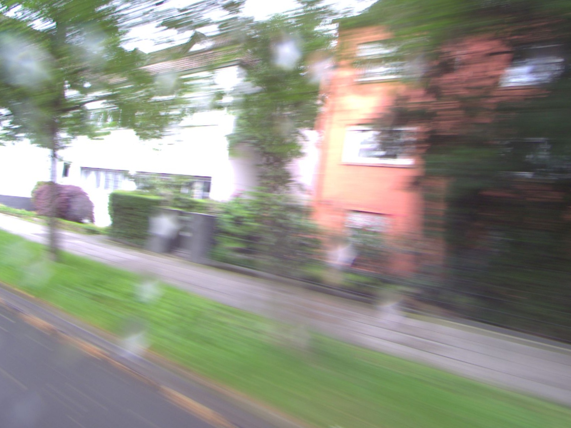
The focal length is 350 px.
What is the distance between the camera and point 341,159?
42.2 feet

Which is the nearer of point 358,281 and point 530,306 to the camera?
point 530,306

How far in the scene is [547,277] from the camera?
585 cm

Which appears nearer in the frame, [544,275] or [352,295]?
[544,275]

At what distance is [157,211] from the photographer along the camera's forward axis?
1082cm

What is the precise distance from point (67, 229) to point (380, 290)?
41.6 feet

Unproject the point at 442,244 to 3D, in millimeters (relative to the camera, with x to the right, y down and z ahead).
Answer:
(3077, 584, 7032)

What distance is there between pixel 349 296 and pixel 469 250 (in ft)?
7.90

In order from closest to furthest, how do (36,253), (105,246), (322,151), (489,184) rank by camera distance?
(489,184), (36,253), (105,246), (322,151)

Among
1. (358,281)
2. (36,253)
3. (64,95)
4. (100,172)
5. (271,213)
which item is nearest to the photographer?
(271,213)

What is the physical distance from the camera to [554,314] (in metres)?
5.99

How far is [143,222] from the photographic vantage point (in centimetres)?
1114

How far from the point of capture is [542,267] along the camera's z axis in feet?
19.6

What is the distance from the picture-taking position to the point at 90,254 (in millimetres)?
9587

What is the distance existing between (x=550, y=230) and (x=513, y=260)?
0.69 m

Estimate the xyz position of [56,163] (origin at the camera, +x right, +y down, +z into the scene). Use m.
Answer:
(-4.43, -0.95, 6.69)

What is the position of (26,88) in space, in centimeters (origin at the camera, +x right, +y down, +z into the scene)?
(-581, -271, 777)

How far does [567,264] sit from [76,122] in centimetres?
1003

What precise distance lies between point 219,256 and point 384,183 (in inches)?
244

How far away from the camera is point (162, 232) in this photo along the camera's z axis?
34.7 ft

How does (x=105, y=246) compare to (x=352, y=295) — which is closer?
(x=352, y=295)

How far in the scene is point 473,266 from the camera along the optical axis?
21.0ft

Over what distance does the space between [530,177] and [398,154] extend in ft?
9.20
